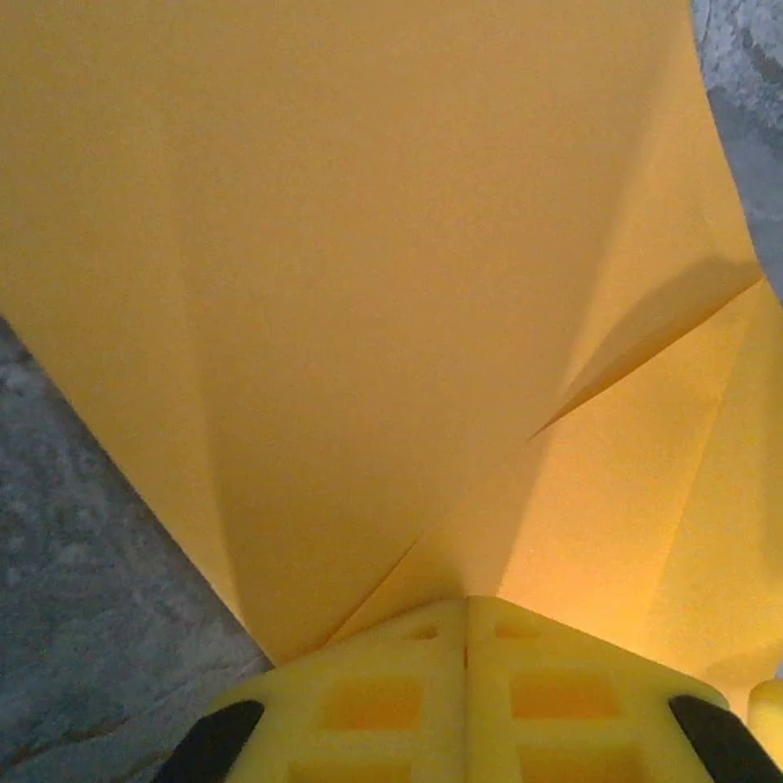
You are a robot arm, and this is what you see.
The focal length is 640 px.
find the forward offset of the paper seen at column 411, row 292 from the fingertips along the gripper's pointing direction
Roughly 0.5 cm ahead of the tips.
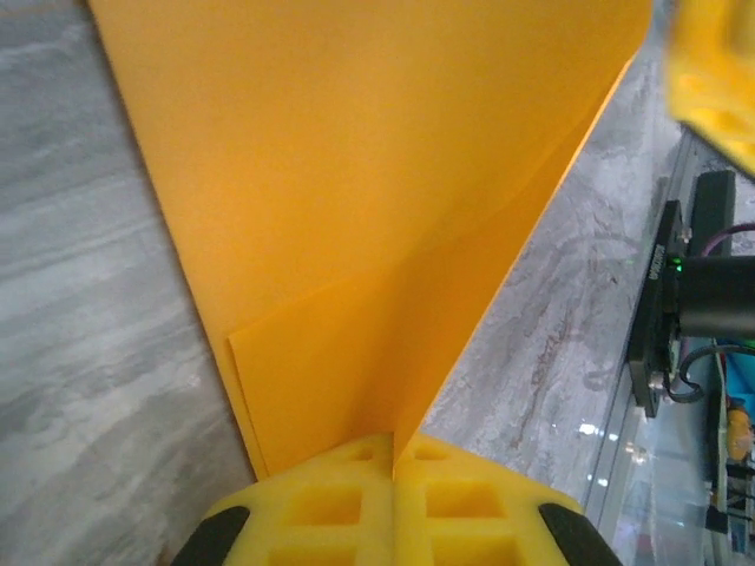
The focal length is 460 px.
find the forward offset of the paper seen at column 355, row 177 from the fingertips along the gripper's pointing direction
Roughly 2.7 cm ahead of the tips.
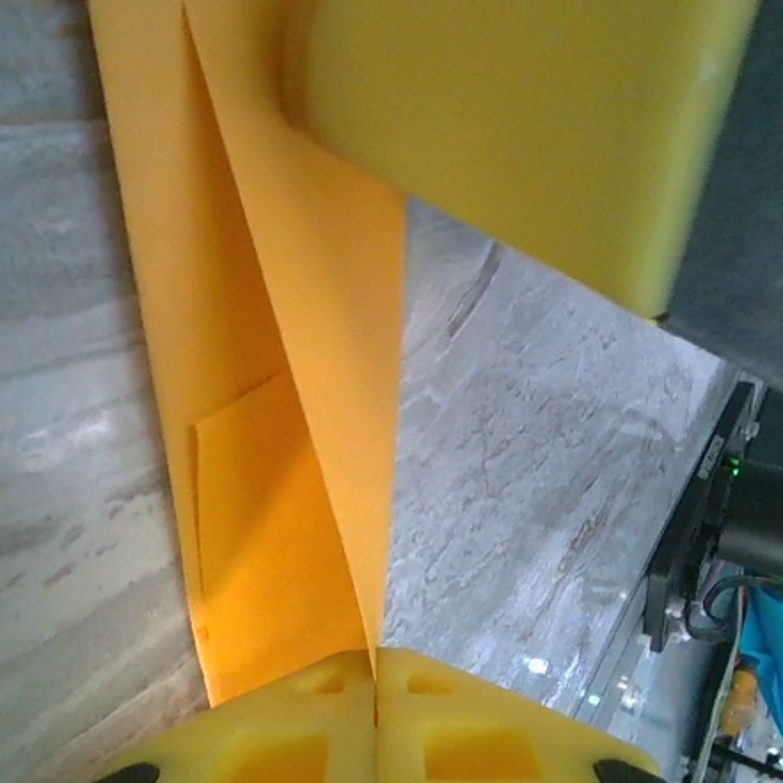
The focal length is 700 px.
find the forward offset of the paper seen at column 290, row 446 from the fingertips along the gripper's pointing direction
Roughly 1.1 cm ahead of the tips.
